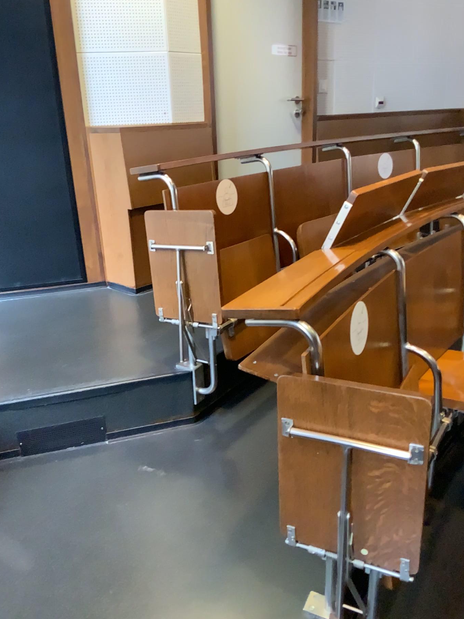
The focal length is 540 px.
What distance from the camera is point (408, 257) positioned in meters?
1.86

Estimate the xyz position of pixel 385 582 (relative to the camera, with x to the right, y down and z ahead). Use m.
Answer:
(0.45, 0.80, 1.61)

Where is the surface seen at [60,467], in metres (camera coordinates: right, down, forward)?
(-0.60, 0.56, 1.91)

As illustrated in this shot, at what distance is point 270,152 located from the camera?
3685 mm

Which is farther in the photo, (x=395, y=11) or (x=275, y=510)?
(x=395, y=11)

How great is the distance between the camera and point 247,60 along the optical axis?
341 centimetres

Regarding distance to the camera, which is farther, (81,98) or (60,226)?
(60,226)

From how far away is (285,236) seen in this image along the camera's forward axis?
2.31 metres

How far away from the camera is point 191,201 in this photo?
6.76 feet

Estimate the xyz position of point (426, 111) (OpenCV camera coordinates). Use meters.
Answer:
(1.59, -1.62, 4.43)

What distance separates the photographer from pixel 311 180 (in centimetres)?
270

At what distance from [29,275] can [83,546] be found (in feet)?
6.18

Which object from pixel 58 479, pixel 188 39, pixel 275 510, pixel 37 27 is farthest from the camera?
pixel 188 39

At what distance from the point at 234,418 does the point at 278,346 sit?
100cm

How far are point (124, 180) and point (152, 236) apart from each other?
3.39 feet

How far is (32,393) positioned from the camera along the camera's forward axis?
1.97 meters

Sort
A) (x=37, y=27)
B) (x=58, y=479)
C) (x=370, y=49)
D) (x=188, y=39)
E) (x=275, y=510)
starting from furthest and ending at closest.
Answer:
(x=370, y=49) → (x=188, y=39) → (x=37, y=27) → (x=58, y=479) → (x=275, y=510)

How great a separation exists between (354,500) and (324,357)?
31 cm

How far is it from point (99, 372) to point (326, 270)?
112 centimetres

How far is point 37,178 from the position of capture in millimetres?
2902

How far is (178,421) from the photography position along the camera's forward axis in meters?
2.16

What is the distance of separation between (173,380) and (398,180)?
109 centimetres

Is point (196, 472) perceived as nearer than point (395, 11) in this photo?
Yes
